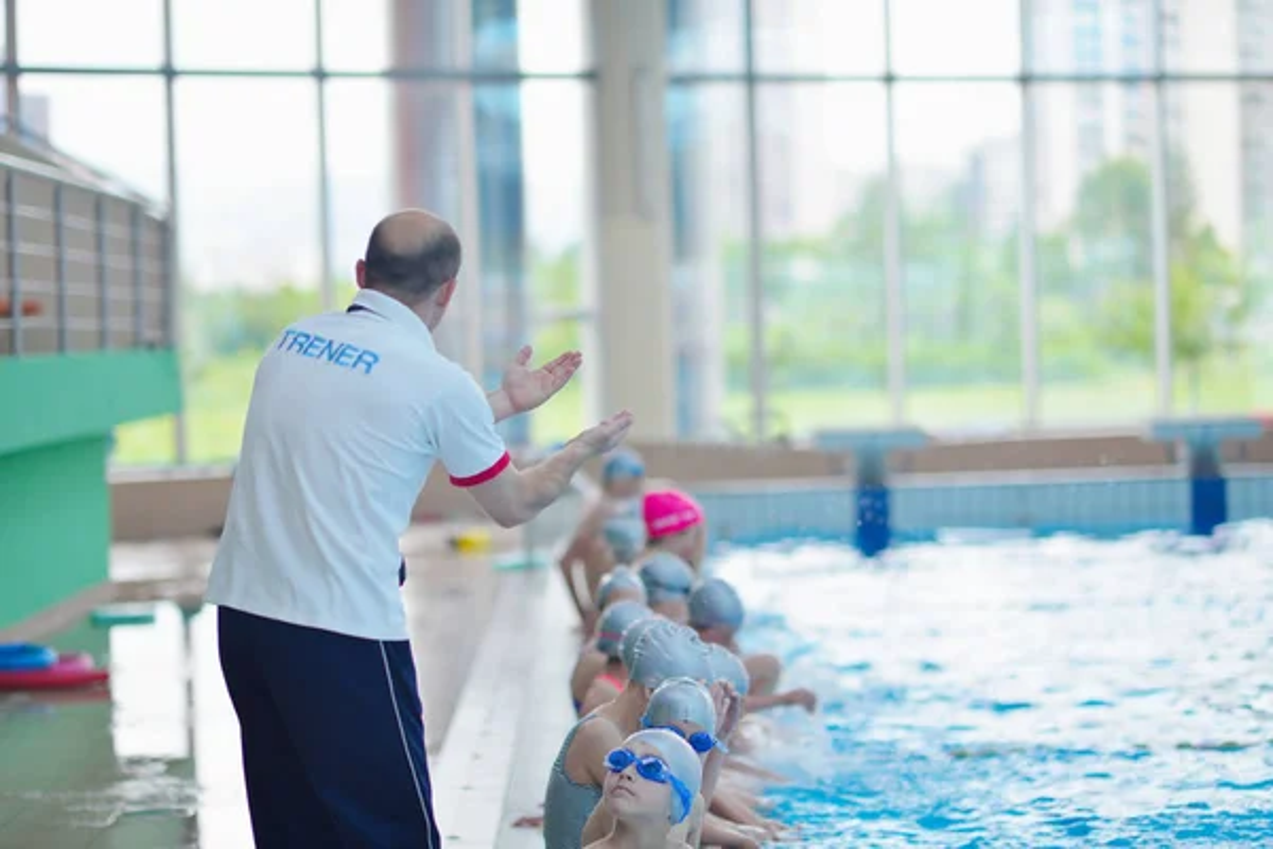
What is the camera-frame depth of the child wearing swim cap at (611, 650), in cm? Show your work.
Opposite edges: (634, 601), (583, 716)
Real size across the view ≈ 34.1 cm
Size in pixels = sqrt((634 - 583)^2 + (716 - 601)^2) = 126 px
Focal length ≈ 3030 px
Distance = focal length * real size / size in pixels = 3030 * 34.1 / 126 = 820.0 cm
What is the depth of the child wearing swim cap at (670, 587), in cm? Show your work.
Opposite edges: (667, 552), (667, 618)
Real size across the view ≈ 21.0 cm
Size in pixels = 618 - 552 = 66 px
Distance = focal length * real size / size in pixels = 3030 * 21.0 / 66 = 964.1 cm
